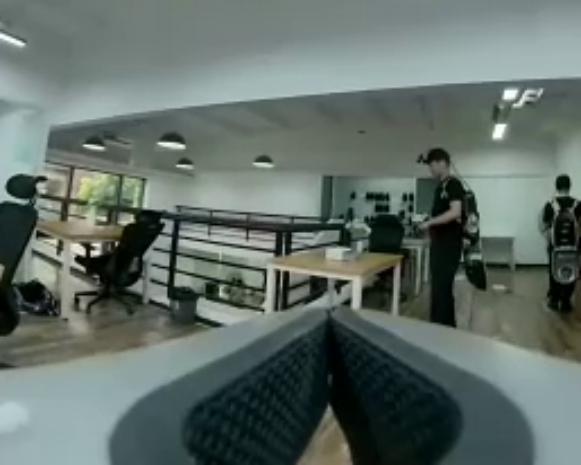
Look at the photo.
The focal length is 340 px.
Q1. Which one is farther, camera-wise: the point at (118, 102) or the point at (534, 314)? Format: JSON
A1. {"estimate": "point at (118, 102)"}

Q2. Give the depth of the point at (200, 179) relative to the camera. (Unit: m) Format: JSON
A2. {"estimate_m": 5.93}

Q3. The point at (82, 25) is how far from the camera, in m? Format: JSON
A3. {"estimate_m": 4.31}

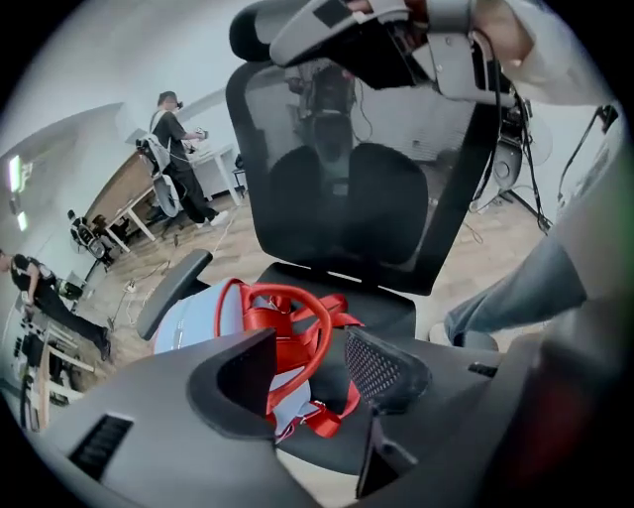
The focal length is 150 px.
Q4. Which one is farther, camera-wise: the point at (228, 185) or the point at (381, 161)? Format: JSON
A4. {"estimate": "point at (228, 185)"}

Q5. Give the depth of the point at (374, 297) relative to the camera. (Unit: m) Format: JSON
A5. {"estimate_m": 0.39}

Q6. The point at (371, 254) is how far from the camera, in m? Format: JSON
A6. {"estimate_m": 0.31}

